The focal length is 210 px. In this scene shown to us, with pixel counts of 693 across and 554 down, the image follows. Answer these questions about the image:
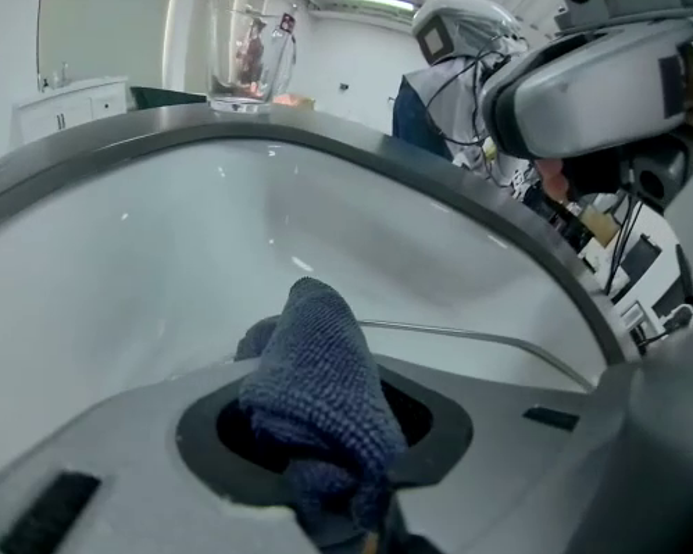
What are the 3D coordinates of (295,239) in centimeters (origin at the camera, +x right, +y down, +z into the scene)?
(-4.2, -3.1, 16.6)

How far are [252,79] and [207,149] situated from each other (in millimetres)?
79

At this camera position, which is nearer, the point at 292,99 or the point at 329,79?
the point at 292,99

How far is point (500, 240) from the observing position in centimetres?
14.7

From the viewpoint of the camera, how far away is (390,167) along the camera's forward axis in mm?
138

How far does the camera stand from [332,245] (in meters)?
0.170

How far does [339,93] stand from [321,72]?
609mm

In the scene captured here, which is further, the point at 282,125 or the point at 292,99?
the point at 292,99

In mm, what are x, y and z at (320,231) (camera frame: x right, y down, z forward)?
(-21, -37, 165)

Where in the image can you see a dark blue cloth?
(315, 383)

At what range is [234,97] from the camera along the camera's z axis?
11.9 cm

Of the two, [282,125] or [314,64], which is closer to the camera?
[282,125]

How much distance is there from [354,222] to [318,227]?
2.9 cm

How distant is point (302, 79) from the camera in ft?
10.801

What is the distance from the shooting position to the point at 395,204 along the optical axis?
14.9cm

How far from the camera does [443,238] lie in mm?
154

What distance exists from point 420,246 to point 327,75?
519.5 centimetres

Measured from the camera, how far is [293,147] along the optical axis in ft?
0.448
